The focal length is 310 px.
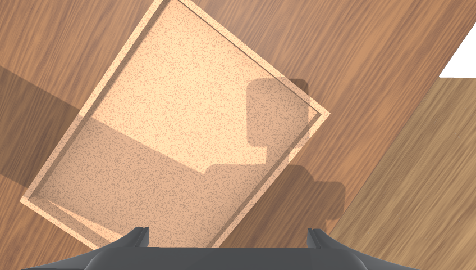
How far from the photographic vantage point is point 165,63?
0.792 feet

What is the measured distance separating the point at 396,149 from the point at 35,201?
87.5 centimetres

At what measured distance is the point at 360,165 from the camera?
261 millimetres

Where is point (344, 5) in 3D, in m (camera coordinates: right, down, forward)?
(0.082, -0.100, 0.235)

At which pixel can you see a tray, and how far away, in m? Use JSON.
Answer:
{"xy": [174, 136], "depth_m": 0.253}

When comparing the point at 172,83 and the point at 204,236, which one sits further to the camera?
the point at 204,236

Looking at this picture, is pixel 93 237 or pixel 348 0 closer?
pixel 348 0

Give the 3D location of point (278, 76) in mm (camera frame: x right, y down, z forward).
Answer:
(30, -44, 230)

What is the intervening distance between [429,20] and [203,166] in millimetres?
213

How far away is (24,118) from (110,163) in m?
0.079

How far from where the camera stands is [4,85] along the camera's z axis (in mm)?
248

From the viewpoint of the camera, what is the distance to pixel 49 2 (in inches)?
9.28

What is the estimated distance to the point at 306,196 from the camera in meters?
0.266

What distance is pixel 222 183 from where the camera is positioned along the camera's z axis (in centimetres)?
26.1

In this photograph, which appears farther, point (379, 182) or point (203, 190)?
point (379, 182)

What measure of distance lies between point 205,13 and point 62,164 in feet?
0.563

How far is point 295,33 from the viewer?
24.0 cm

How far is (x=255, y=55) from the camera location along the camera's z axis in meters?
0.227
